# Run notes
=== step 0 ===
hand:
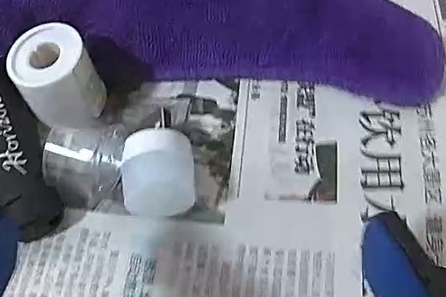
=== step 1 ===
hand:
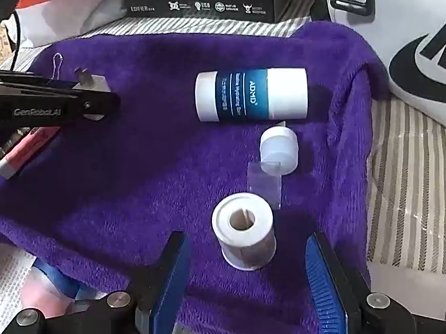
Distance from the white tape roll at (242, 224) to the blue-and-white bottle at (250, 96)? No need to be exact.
Around 89mm.
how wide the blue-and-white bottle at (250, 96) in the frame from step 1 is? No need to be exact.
Around 35mm.
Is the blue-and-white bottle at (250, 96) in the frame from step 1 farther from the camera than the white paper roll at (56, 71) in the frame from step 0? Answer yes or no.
Yes.
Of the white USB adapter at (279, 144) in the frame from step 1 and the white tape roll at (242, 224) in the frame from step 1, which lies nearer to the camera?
The white tape roll.
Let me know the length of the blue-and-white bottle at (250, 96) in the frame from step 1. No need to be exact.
Around 75mm.
